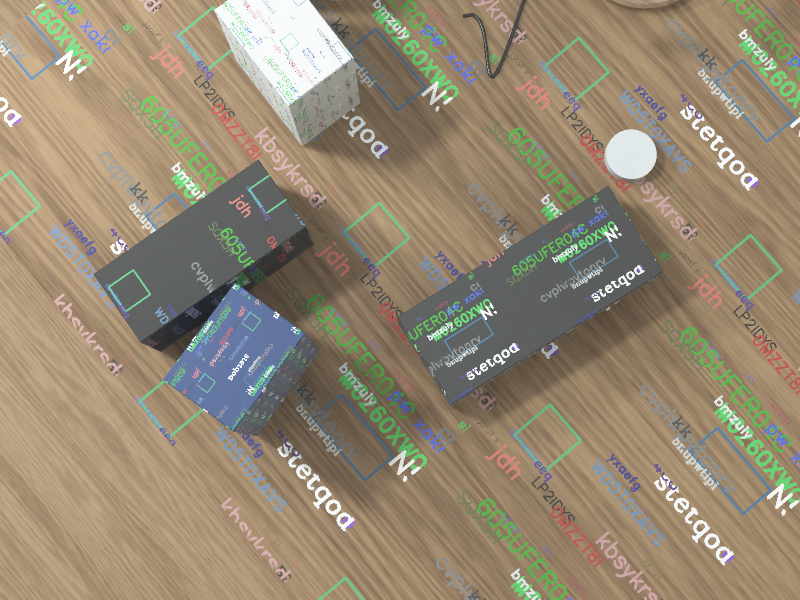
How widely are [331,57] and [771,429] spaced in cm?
47.9

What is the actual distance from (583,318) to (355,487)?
0.775 ft

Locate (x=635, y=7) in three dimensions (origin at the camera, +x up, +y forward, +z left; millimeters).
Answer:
(249, 1320, -201)

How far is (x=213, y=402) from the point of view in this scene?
3.688ft

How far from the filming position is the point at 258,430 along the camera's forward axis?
127.5 centimetres

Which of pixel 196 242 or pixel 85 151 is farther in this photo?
pixel 85 151

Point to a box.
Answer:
(529, 295)

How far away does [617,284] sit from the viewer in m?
1.253

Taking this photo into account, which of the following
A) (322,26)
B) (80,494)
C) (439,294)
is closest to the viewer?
(322,26)

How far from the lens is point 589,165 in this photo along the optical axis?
1.317 m

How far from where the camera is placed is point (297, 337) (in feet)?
3.703

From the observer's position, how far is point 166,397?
1.299 meters

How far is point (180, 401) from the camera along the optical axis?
1299mm

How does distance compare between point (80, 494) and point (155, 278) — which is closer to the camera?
point (155, 278)

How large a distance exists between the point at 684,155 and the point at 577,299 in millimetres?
170

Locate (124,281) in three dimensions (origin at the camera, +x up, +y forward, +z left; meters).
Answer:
(0.014, 1.209, 0.215)

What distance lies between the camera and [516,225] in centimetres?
131.2

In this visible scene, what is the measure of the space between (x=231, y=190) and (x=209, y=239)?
0.042 meters
